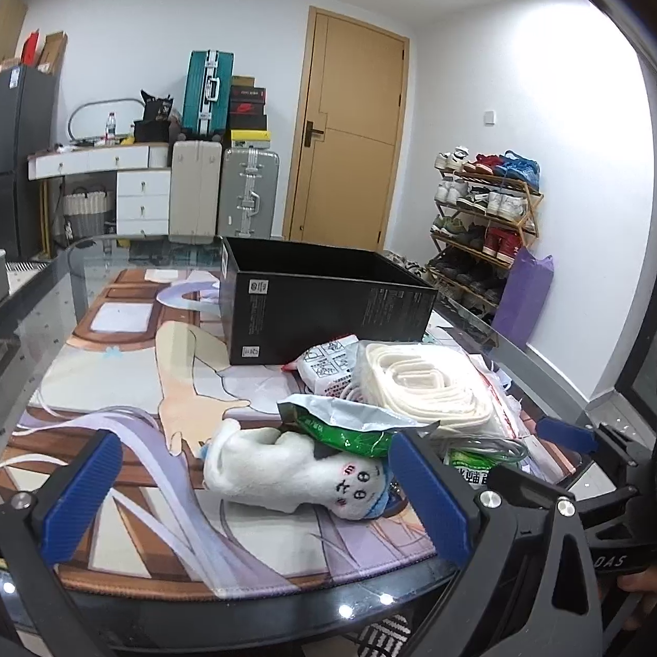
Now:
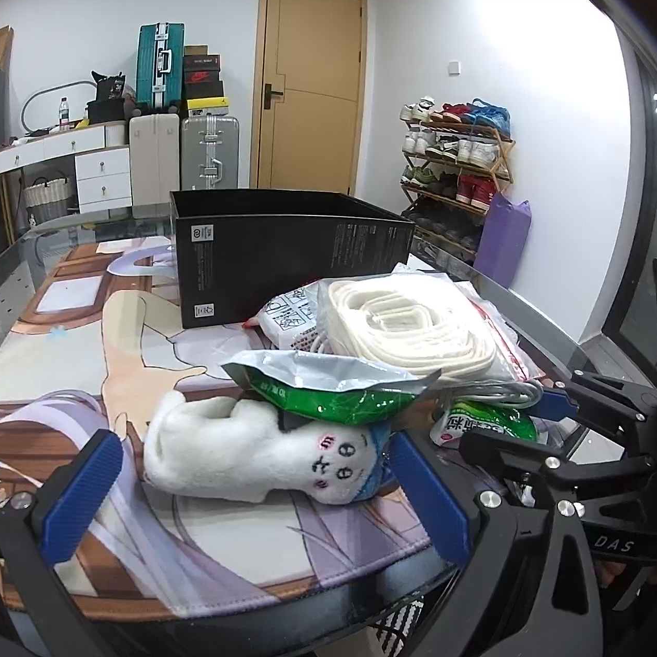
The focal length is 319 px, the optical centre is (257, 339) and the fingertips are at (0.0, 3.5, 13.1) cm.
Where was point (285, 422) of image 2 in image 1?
[317, 451]
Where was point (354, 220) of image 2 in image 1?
[386, 285]
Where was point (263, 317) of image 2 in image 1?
[302, 364]
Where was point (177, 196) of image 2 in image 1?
[231, 242]
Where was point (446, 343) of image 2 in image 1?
[453, 402]
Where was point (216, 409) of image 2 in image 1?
[266, 437]
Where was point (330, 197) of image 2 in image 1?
[365, 256]
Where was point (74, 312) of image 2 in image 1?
[128, 335]
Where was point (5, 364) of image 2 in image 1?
[63, 374]
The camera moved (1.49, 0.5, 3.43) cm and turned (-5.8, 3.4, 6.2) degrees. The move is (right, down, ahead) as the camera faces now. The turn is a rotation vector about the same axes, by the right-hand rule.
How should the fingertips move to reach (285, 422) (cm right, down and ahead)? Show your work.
Same point in image 1: (317, 451)
Lens distortion: too large to triangulate
Estimated depth ≈ 11.2 cm
Right of the camera = (x - centre x) · depth / focal length = (285 - 257) · 11.2 / 319 = 1.0 cm
Down from the camera = (y - centre y) · depth / focal length = (422 - 339) · 11.2 / 319 = 2.9 cm
From the fingertips = (right, down, depth) - fingertips = (1.0, 2.9, 11.2) - (0.0, 3.5, 13.1) = (1.0, -0.6, -1.9) cm
Would the fingertips close on that exact spot? yes
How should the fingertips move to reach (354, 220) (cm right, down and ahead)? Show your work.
Same point in image 1: (386, 285)
Lens distortion: too large to triangulate
Estimated depth ≈ 20.0 cm
Right of the camera ≈ 6.6 cm
Down from the camera ≈ -8.1 cm
From the fingertips = (right, down, depth) - fingertips = (6.6, -8.1, 20.0) - (0.0, 3.5, 13.1) = (6.6, -11.6, 6.9) cm
Would the fingertips close on that exact spot? no
